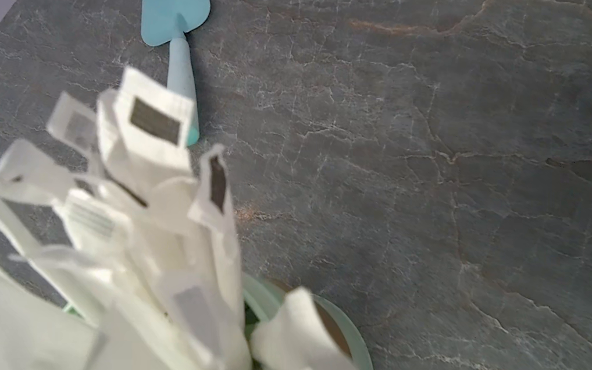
(1) closer one? the surface at (381, 360) / the surface at (199, 47)
Reply in plain English.
Solution: The surface at (381, 360) is closer to the camera.
(2) please estimate depth for the surface at (353, 274)
Answer in mm. Reply in plain English.
Solution: Its depth is about 261 millimetres.
(3) The surface at (207, 7) is how far from the camera (mm)? Reply in plain English.
Solution: Roughly 362 millimetres from the viewpoint.
(4) how far away is the surface at (454, 252) from the camera in this shot
Answer in mm. Reply in plain English.
Solution: It's about 248 millimetres away.
